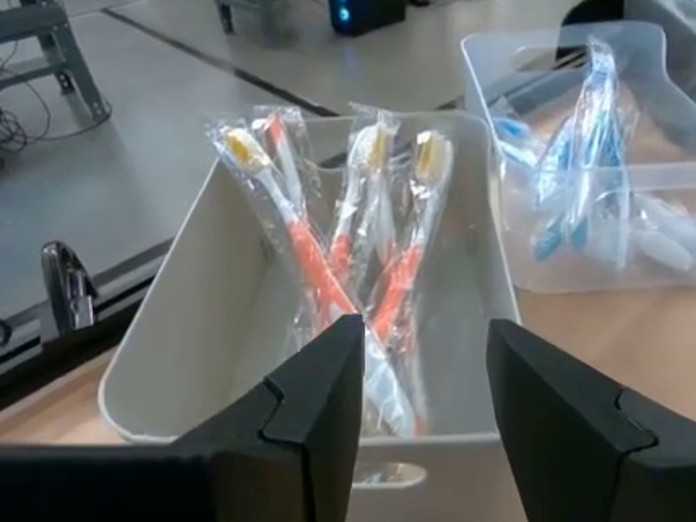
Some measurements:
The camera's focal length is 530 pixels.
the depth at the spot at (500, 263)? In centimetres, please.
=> 21.9 centimetres, roughly.
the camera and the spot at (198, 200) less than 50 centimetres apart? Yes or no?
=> Yes.
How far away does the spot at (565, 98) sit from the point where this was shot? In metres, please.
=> I'd say 0.380 metres.
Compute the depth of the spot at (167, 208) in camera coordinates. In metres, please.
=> That's 2.022 metres.
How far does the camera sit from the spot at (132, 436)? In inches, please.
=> Maybe 6.3 inches.
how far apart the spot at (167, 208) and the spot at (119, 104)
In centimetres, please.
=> The distance is about 124.7 centimetres.
